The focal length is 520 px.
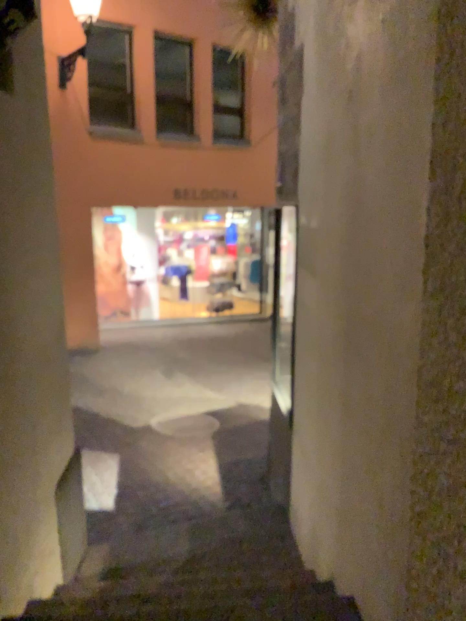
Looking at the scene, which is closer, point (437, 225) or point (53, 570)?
point (437, 225)

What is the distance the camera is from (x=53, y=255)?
2523 millimetres

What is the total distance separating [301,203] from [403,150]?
1.36 meters

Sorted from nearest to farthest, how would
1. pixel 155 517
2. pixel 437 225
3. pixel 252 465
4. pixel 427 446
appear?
pixel 437 225, pixel 427 446, pixel 155 517, pixel 252 465

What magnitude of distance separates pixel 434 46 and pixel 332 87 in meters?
1.10

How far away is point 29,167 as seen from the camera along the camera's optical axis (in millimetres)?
2191

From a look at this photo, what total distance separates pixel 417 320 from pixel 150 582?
78.2 inches

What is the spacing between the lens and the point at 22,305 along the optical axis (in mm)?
2062

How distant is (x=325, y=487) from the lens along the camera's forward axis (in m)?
2.48

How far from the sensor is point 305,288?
2820 mm

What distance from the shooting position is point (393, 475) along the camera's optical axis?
1535 mm

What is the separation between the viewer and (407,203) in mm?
1379

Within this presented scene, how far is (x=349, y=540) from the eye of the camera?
2.02m

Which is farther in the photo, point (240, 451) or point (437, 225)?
point (240, 451)

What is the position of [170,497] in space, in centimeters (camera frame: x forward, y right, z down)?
(388, -46, 144)

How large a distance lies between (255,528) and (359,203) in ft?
7.76

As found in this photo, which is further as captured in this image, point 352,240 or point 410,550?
point 352,240

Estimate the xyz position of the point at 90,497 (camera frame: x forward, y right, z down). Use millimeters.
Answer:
(3646, -993, 1353)

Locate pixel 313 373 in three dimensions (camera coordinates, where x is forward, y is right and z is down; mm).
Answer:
(2668, 414, 357)

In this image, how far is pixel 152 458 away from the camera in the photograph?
180 inches

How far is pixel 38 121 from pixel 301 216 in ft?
4.43

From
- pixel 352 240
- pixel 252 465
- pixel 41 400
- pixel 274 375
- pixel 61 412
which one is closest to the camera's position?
pixel 352 240

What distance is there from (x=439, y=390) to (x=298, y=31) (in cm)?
247
